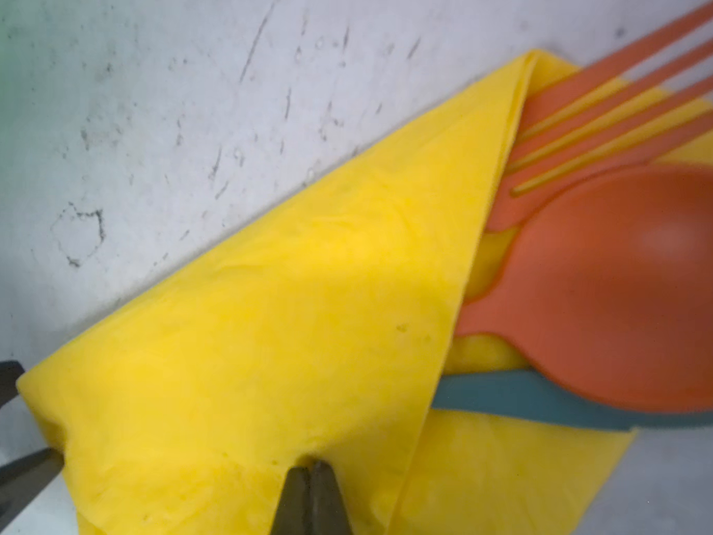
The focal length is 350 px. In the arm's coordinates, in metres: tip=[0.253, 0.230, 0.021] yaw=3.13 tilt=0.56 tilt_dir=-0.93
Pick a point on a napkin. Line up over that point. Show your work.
Napkin: at (279, 357)
Going straight down, the gripper lands at: (309, 474)
Offset right in the image: about -0.005 m
Offset up in the image: about 0.032 m
Image right, in the arm's axes = (cos(yaw), sin(yaw)) = (cos(3.13), sin(3.13)) = (-1.000, 0.012)
Image up, in the arm's axes = (-sin(yaw), cos(yaw)) = (-0.012, -1.000)
Move = offset right * image right + offset up * image up = -0.005 * (-1.000, 0.012) + 0.032 * (-0.012, -1.000) = (0.005, -0.032) m
Target = tip + move = (0.253, 0.230) + (0.005, -0.032) = (0.258, 0.198) m
Distance to move = sqrt(0.005^2 + (-0.032)^2) = 0.032 m
Lined up already (within 0.02 m)? 0.032 >= 0.02, so no
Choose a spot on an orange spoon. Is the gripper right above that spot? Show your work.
Orange spoon: at (650, 294)
Going straight down, the gripper lands at: (309, 474)
Offset right in the image: about 0.070 m
Offset up in the image: about 0.049 m
Image right, in the arm's axes = (cos(yaw), sin(yaw)) = (cos(3.13), sin(3.13)) = (-1.000, 0.012)
Image up, in the arm's axes = (-sin(yaw), cos(yaw)) = (-0.012, -1.000)
Move = offset right * image right + offset up * image up = 0.070 * (-1.000, 0.012) + 0.049 * (-0.012, -1.000) = (-0.071, -0.048) m
Target = tip + move = (0.253, 0.230) + (-0.071, -0.048) = (0.182, 0.182) m
Distance to move = sqrt((-0.071)^2 + (-0.048)^2) = 0.086 m
Lined up (within 0.02 m)? 0.086 >= 0.02, so no
